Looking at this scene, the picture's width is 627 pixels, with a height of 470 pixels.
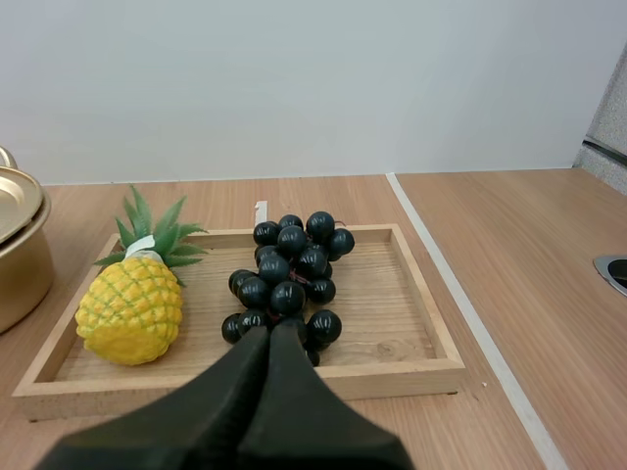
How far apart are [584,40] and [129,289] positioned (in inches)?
20.44

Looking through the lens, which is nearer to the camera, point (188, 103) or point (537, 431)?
point (537, 431)

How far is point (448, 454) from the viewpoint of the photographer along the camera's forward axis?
0.671ft

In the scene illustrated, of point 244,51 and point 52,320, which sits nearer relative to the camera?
point 52,320

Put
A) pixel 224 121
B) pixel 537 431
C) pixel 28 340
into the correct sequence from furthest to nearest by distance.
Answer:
1. pixel 224 121
2. pixel 28 340
3. pixel 537 431

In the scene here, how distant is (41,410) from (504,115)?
0.523 m

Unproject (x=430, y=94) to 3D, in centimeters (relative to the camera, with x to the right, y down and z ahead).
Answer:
(13.3, -16.8, 43.8)

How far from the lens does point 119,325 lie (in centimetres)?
21.1

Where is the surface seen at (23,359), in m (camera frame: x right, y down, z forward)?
(-0.198, 0.082, 0.254)

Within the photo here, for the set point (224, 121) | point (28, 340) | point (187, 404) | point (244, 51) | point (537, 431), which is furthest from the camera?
point (224, 121)

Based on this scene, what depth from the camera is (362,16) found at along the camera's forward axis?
384 mm

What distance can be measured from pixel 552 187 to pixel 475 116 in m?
0.130

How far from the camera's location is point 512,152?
49.2cm

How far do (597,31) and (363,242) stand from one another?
36.0 centimetres

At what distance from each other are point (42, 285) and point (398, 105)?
39.4 centimetres

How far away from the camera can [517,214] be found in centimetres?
41.1

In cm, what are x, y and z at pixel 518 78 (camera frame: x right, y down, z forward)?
(23.6, -18.6, 43.7)

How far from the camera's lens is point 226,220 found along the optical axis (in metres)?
0.398

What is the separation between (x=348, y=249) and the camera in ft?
0.938

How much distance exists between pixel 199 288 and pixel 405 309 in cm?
16.1

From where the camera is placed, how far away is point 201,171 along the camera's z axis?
18.36 inches

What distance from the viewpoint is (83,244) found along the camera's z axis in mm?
362

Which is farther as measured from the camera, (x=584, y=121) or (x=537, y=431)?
(x=584, y=121)
